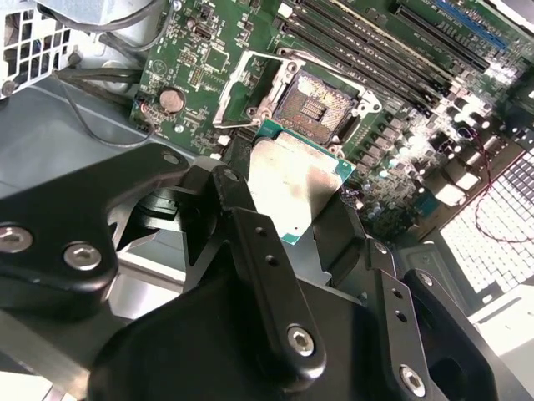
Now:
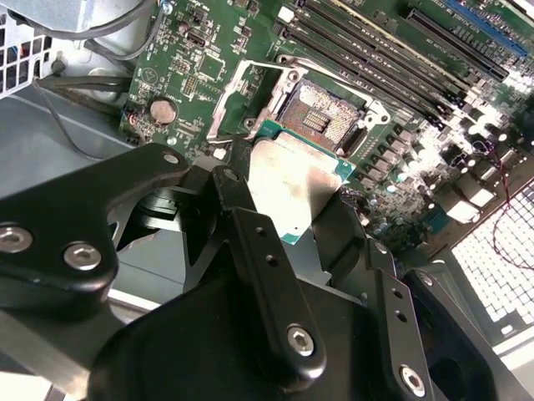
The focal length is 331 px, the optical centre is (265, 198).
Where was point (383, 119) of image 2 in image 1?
[375, 108]
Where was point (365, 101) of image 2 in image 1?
[358, 91]
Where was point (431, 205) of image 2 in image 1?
[421, 190]
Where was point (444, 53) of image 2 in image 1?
[430, 46]
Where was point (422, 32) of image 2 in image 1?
[410, 26]
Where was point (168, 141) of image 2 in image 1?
[176, 129]
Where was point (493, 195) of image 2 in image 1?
[478, 178]
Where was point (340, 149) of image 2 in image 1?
[335, 137]
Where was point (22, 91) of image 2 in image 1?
[42, 82]
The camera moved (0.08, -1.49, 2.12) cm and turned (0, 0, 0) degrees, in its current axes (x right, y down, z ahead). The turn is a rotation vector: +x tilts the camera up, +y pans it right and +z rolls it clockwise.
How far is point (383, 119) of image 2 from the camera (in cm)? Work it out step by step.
Match in image 1: (375, 108)
Lens distortion: small
Corrected for the turn = (375, 108) rotated by (0, 0, 0) degrees = (375, 108)
Shift in y = 108 - 119 = -11 px
Pixels from centre = 108 - 198 = -90 px
Depth = (focal length * move down - pixels from centre * move ahead) / shift = (331 * (-1.49) - (-90) * 2.12) / (-11) = (-493.19 - (-190.8)) / (-11) = -302.39 / (-11) = 27.5 cm
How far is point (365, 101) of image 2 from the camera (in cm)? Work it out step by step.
Match in image 1: (358, 91)
Lens distortion: small
Corrected for the turn = (358, 91) rotated by (0, 0, 0) degrees = (358, 91)
Shift in y = 91 - 101 = -10 px
Pixels from centre = 91 - 198 = -107 px
Depth = (focal length * move down - pixels from centre * move ahead) / shift = (331 * (-1.49) - (-107) * 2.12) / (-10) = (-493.19 - (-226.84)) / (-10) = -266.35 / (-10) = 26.6 cm
